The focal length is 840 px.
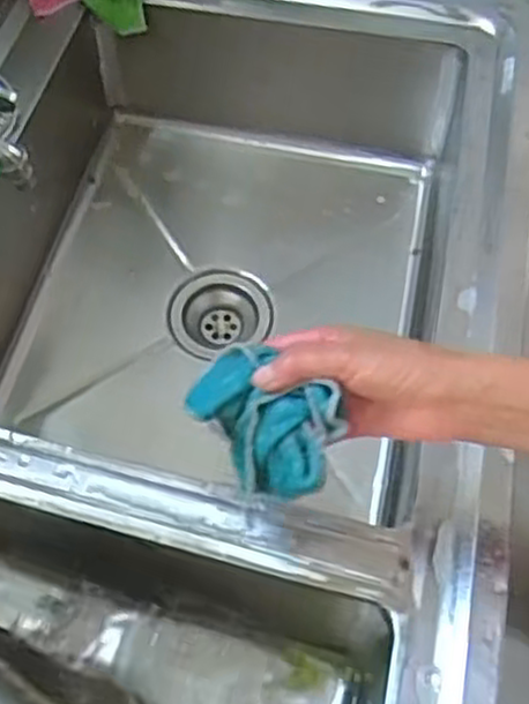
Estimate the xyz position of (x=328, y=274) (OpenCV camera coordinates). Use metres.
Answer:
(0.068, -0.087, 0.917)

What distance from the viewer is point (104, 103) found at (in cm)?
95.8

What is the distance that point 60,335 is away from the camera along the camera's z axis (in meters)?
0.88

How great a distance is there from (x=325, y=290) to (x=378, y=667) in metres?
0.37

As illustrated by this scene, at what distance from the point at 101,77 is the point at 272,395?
22.42 inches

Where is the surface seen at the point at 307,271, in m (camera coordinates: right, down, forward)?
(0.045, -0.089, 0.913)

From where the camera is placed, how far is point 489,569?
0.59m

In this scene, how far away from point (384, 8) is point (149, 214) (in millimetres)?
345

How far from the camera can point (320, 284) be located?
91.1 cm

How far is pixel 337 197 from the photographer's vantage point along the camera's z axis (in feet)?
3.15

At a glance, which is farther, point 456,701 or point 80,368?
point 80,368

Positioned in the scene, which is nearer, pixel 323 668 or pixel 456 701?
pixel 456 701

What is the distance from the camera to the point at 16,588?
729 millimetres

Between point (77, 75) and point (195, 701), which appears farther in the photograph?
point (77, 75)

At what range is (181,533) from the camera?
1.934 feet

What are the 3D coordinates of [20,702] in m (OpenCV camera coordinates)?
(-0.137, 0.192, 0.486)

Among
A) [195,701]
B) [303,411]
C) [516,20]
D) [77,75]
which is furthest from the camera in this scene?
[77,75]

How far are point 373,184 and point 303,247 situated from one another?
0.411 ft

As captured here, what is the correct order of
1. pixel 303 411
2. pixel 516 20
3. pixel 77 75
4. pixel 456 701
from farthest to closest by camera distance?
pixel 77 75
pixel 516 20
pixel 456 701
pixel 303 411

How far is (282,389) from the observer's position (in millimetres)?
499

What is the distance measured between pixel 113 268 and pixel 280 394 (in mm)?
485

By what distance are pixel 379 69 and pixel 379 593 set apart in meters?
0.52

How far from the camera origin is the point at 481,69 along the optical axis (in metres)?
0.80
